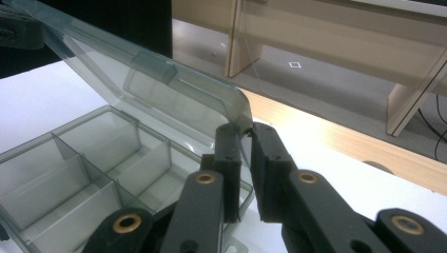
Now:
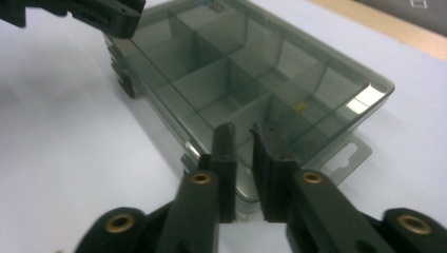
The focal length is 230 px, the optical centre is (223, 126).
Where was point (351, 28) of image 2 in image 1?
hidden
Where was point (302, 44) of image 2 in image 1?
[184, 151]
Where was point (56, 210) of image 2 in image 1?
out of view
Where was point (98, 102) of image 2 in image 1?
out of view
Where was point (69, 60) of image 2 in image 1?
out of view
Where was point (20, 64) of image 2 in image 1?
out of view
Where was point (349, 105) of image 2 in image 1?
hidden
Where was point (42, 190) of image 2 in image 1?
out of view
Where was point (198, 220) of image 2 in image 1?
on the gripper
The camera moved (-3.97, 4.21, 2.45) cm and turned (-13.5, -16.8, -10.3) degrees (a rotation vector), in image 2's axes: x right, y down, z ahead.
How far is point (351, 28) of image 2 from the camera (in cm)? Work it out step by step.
In image 1: hidden, so can't triangulate
Depth ≈ 27.8 cm
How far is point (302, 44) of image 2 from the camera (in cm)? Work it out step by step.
In image 1: (184, 151)
Lens distortion: small
Corrected for the turn = (184, 151) rotated by (13.5, 16.8, 10.3) degrees = (253, 95)
Disparity in y = 95 - 44 = 51 px
Pixels from centre = 95 - 126 = -31 px
Depth = (focal length · move down - pixels from centre · move ahead) / disparity = (230 · 4.21 - (-31) · 2.45) / 51 = (968.3 - (-75.95)) / 51 = 1044.25 / 51 = 20.5 cm
